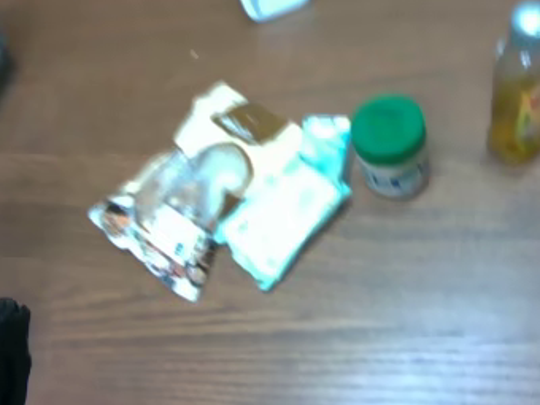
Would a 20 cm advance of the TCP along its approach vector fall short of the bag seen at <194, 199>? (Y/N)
Y

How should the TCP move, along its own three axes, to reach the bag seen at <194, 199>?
left by 0.111 m; down by 0.205 m; forward by 0.383 m

